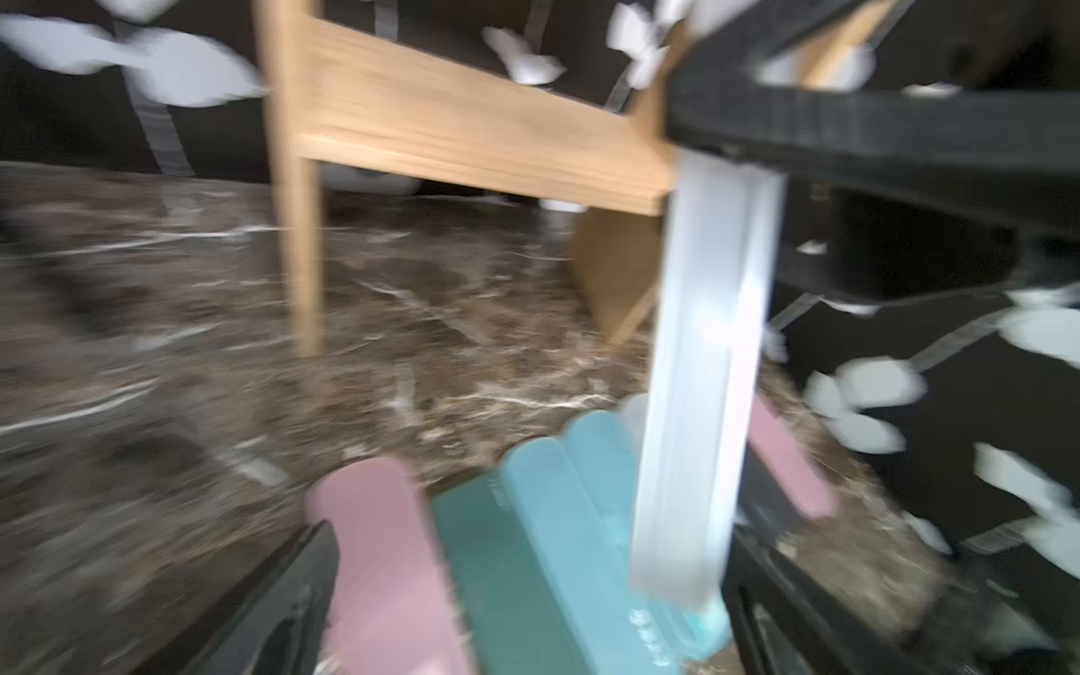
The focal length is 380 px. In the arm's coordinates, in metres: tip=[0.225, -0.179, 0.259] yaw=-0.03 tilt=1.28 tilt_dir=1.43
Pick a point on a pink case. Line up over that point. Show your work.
Pink case: pixel (395, 631)
Where the gripper would land: (401, 666)
Gap right in the picture ≈ -0.009 m
Gap up in the picture ≈ 0.018 m
Picture right, in the arm's axes = (cos(yaw), sin(yaw)) = (cos(-0.03), sin(-0.03)) = (1.000, -0.030)
Picture up, in the arm's axes = (-sin(yaw), cos(yaw)) = (0.030, 1.000)
Move = gap right × picture right + gap up × picture up = -0.009 × (1.000, -0.030) + 0.018 × (0.030, 1.000) = (-0.008, 0.018) m
Target = tip + move = (0.225, -0.179) + (-0.008, 0.018) = (0.217, -0.161) m
Distance to move = √((-0.008)² + 0.018²) = 0.01970 m
Lined up before moving (within 0.02 m)? 0.01970 < 0.02, so yes
